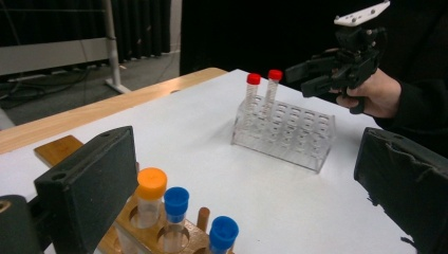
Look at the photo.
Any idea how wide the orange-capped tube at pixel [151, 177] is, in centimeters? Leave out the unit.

1.6

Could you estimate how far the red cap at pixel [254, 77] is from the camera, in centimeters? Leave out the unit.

34.5

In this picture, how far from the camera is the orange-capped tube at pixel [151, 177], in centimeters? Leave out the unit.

15.5

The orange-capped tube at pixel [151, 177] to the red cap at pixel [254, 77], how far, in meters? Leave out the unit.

0.238

